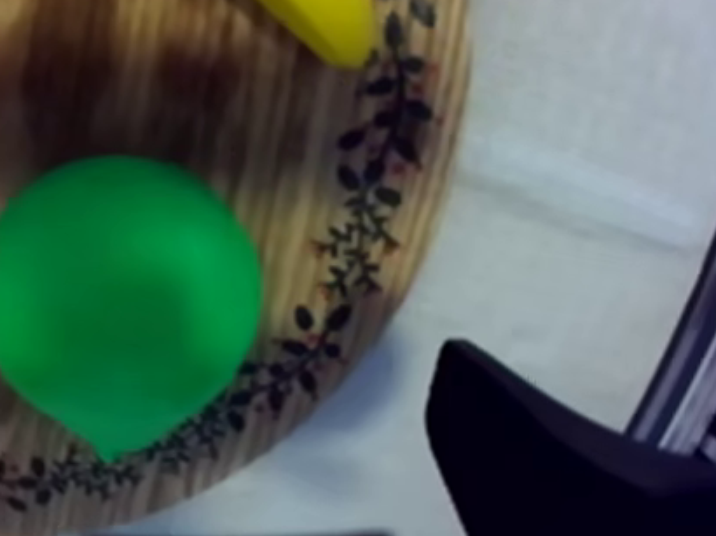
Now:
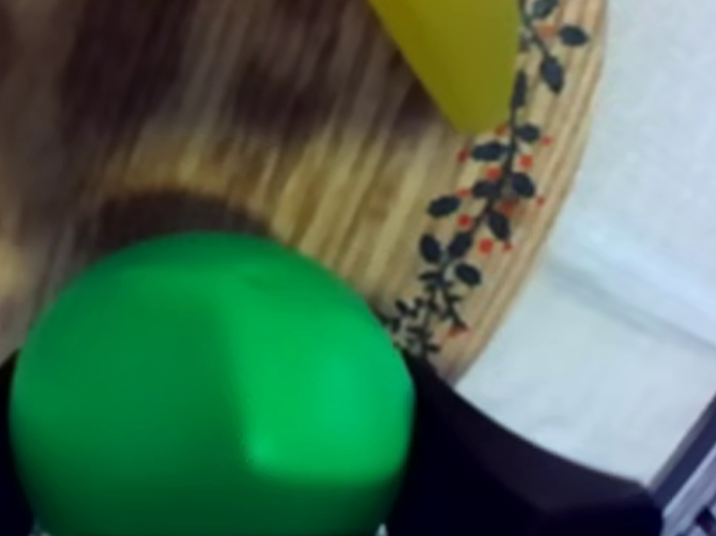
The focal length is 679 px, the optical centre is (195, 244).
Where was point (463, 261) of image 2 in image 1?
[381, 184]
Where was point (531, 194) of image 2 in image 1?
[429, 117]
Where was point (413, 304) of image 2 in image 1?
[344, 229]
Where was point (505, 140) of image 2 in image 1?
[393, 74]
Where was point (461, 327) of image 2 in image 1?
[394, 244]
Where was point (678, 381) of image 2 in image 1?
[643, 283]
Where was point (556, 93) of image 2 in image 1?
[430, 26]
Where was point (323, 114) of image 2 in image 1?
[234, 80]
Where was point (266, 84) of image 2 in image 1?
[183, 64]
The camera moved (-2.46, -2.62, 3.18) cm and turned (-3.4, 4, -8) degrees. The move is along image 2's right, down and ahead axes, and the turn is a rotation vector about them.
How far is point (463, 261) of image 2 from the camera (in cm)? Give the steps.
In image 1: (381, 184)
Lens distortion: too large to triangulate
Depth: about 16.3 cm
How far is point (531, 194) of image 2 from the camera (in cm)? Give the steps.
In image 1: (429, 117)
Lens distortion: too large to triangulate
Depth: about 15.6 cm
